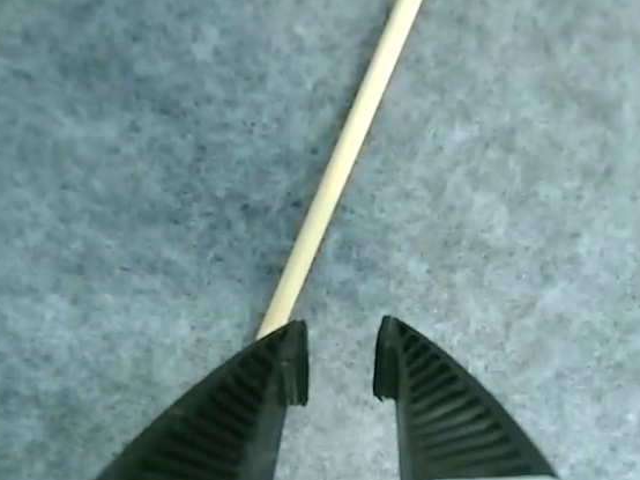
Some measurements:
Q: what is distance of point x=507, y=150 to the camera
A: Around 0.132 m.
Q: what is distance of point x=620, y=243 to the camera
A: Around 0.139 m.
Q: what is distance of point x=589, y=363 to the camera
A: Around 0.143 m.
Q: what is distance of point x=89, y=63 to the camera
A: Around 0.123 m.
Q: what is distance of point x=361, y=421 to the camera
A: Around 0.140 m.
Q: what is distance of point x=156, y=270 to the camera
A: Around 0.131 m.
